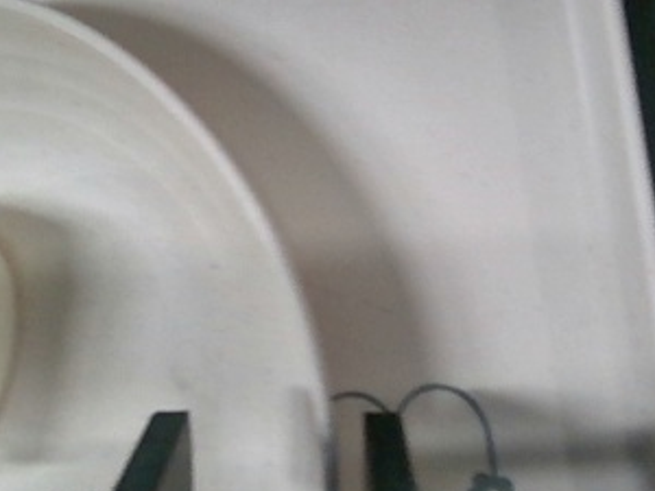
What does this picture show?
A blurry close view shows part of a large round white object on a pale surface, with two dark gripper fingers and a thin looping wire at the bottom.

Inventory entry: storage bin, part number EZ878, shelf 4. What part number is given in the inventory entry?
The part number is EZ878.

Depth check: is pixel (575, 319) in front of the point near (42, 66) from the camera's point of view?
Yes

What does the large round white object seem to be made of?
Possibly plastic or ceramic

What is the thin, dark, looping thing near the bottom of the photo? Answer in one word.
Wire

